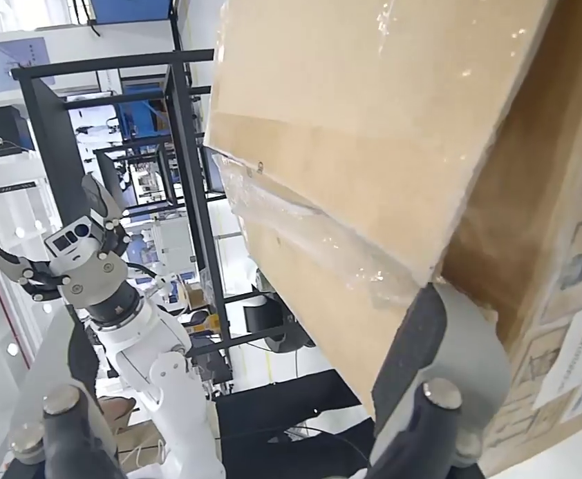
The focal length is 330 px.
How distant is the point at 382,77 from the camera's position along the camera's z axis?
126 mm

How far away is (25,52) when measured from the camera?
2.75 metres

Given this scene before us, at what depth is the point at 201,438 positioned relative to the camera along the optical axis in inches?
18.26

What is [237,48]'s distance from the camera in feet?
0.87

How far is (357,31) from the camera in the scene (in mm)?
137

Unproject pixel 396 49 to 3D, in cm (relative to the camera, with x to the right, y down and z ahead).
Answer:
(3.6, -6.5, 12.0)

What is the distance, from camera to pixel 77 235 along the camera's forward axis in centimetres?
35.4

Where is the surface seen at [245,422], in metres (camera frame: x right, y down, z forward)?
(-0.136, 0.535, 0.921)

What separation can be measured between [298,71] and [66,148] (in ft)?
2.94

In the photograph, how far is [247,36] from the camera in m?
0.24

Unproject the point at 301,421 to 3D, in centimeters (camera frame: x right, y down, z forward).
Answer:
(2.7, 54.3, 95.6)

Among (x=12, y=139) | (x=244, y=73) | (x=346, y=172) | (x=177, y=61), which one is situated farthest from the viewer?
(x=12, y=139)

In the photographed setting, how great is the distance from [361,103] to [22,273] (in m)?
0.33

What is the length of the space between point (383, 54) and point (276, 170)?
0.302ft

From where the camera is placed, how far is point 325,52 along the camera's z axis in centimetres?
15.8

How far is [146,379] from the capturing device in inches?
15.88

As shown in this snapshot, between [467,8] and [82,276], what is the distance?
36.1 cm

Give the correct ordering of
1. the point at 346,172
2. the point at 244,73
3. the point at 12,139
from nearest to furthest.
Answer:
the point at 346,172
the point at 244,73
the point at 12,139

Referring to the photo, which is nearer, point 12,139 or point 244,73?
point 244,73

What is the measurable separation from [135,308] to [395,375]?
1.185 feet

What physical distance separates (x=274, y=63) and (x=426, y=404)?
0.20 m
